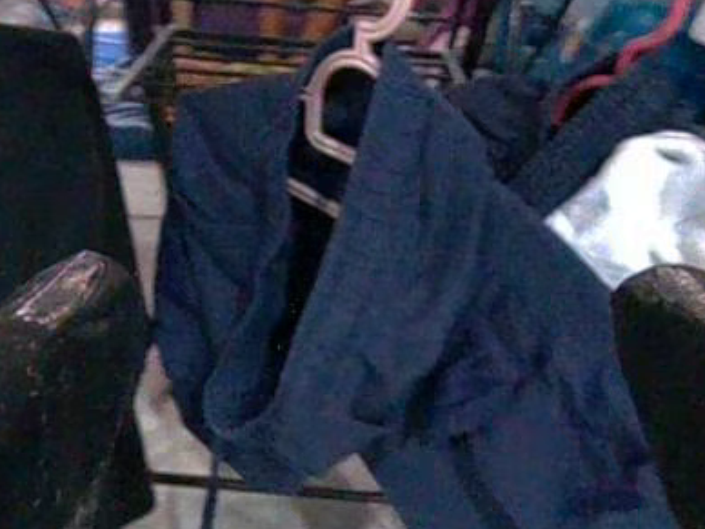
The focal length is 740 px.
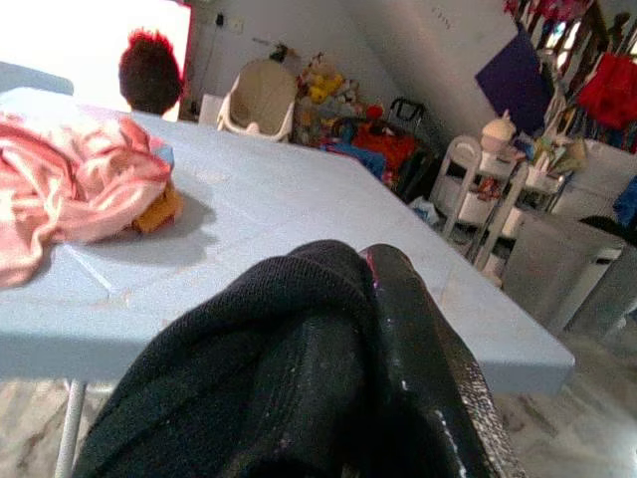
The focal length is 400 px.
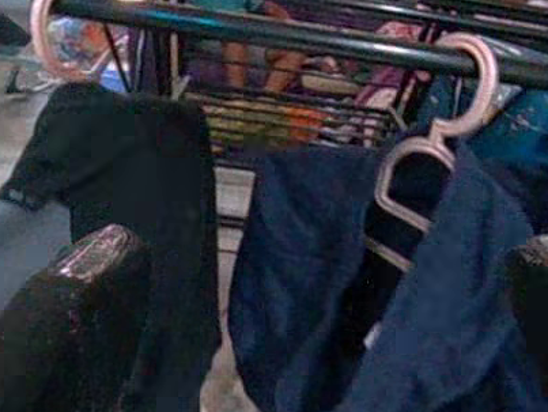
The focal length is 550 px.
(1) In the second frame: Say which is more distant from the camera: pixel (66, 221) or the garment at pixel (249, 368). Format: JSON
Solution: {"result": "pixel (66, 221)"}
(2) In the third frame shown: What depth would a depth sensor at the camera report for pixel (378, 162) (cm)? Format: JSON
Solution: {"result_cm": 40.9}
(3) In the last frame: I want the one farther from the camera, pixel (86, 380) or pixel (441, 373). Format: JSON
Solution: {"result": "pixel (441, 373)"}
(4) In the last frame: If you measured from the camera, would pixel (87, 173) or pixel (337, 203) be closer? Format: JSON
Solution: {"result": "pixel (87, 173)"}
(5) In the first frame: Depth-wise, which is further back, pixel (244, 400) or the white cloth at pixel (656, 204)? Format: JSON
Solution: {"result": "pixel (244, 400)"}
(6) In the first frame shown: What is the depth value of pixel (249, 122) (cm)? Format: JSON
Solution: {"result_cm": 41.7}
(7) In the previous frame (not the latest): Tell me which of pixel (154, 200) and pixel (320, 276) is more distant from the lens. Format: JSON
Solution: {"result": "pixel (154, 200)"}
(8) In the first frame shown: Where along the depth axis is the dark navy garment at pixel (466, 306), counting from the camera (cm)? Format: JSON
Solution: {"result_cm": 33.2}
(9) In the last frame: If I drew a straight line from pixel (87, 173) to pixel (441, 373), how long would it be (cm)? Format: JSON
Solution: {"result_cm": 26.8}
